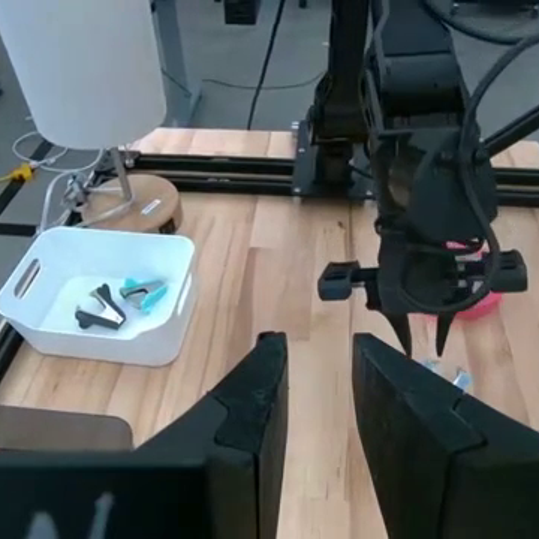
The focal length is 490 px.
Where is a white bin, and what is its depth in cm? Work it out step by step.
Location: (80, 259)
Edges: (90, 358), (100, 231)
Span in pixels = √((100 − 90)² + (358 − 231)²) = 127 px
Real span ≈ 15.3 cm
Depth = focal length × real span ÷ span in pixels = 490 × 15.3 ÷ 127 = 59.0 cm
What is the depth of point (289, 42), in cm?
320.8
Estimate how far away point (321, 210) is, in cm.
73.3
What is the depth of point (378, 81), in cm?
37.4
